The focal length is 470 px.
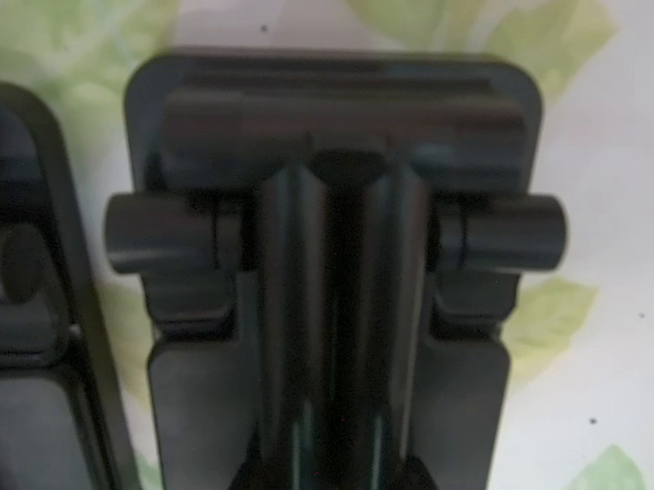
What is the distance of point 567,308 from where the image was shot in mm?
112

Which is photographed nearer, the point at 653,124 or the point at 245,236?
the point at 245,236

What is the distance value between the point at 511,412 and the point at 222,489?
0.073 metres

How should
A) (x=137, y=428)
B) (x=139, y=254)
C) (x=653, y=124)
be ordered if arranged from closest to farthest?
1. (x=139, y=254)
2. (x=653, y=124)
3. (x=137, y=428)

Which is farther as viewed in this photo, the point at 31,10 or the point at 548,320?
the point at 548,320

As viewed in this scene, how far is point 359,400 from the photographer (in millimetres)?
77

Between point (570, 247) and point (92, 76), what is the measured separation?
0.102m

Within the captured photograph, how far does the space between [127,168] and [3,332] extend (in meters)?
0.034

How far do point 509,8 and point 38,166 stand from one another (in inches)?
3.38

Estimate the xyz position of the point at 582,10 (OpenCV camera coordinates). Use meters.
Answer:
(0.047, -0.040, 0.083)

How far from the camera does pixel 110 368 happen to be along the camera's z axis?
4.20 inches

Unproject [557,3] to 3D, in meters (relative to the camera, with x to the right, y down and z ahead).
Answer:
(0.042, -0.041, 0.082)

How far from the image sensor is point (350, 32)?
8.2cm

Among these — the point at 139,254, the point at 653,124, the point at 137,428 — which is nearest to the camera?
the point at 139,254

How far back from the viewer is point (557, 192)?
9.9 cm

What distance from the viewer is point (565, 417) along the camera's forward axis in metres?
0.126

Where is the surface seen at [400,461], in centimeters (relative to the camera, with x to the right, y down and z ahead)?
(1.3, 3.4, 8.4)

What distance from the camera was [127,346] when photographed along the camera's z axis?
0.351ft

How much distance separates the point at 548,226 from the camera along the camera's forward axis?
0.239 feet

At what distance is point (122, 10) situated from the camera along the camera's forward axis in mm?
77

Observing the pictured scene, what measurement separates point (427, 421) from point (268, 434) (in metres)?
0.033
